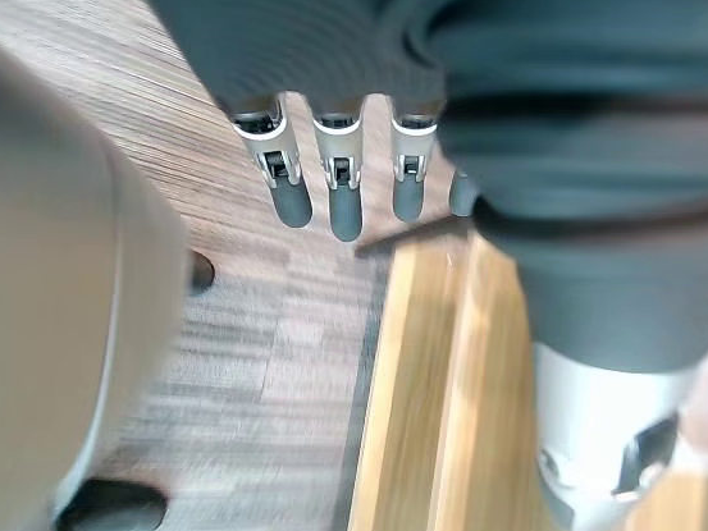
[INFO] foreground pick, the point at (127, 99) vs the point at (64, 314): the point at (64, 314)
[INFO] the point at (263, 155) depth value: 0.15 metres
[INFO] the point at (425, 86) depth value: 0.08 metres
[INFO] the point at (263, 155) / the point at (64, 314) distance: 0.09 metres
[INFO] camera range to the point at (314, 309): 0.57 metres
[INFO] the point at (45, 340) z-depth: 0.14 metres
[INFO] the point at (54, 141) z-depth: 0.15 metres
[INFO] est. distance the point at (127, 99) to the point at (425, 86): 0.54 metres
